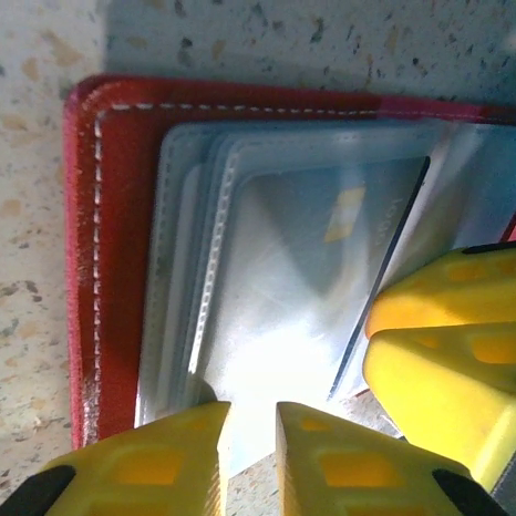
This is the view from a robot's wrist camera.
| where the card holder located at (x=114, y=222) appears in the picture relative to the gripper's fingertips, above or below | Above. |
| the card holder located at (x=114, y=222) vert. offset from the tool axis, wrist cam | 5.1 centimeters up. |
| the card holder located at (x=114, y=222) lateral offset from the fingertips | 1.9 centimeters left. |
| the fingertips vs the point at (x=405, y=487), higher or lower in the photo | Higher. |
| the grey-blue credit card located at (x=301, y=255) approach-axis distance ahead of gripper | 0.8 centimeters. |
